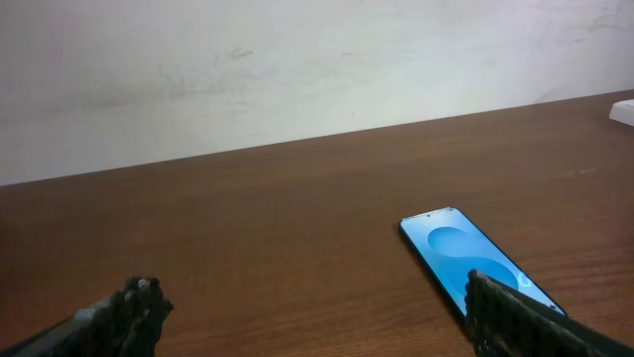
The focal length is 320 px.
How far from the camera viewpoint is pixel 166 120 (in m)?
0.59

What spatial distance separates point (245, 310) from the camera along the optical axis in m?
0.30

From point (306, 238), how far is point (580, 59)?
2.117ft

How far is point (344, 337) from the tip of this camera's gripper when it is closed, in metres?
0.20

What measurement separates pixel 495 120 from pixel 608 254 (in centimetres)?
35.3

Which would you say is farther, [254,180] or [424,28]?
[424,28]

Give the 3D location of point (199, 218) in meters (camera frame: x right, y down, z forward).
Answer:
(-0.164, 0.054, 0.444)

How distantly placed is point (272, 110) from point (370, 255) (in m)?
0.36

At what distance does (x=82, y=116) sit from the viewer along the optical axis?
1.861 ft

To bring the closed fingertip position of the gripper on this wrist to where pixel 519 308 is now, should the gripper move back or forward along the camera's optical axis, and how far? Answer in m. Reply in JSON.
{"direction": "back", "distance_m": 0.022}

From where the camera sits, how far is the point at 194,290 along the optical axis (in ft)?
1.10

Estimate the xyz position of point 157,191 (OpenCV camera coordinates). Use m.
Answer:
(-0.264, 0.020, 0.526)

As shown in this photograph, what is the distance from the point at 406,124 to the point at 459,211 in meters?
0.30

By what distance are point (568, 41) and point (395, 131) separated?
36.1cm

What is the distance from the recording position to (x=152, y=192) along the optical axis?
52.5 centimetres

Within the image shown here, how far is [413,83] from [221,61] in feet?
1.15

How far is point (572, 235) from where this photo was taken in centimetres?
33.4

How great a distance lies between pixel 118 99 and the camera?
560 millimetres

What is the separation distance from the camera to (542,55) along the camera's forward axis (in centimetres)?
60.4

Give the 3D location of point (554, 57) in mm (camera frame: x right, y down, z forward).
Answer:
(452, -234, 608)

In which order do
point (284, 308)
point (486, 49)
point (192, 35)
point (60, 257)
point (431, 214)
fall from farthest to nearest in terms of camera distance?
point (486, 49) > point (192, 35) > point (60, 257) > point (431, 214) > point (284, 308)

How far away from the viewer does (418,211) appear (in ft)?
1.31

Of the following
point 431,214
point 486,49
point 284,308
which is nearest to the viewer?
point 284,308

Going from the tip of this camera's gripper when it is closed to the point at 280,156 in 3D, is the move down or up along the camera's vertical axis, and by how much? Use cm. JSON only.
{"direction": "up", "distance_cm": 7.6}

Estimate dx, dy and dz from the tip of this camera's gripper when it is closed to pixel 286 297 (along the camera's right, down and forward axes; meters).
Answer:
(-0.029, 0.080, 0.217)

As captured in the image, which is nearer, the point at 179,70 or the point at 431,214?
the point at 431,214

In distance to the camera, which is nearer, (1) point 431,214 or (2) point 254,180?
(1) point 431,214
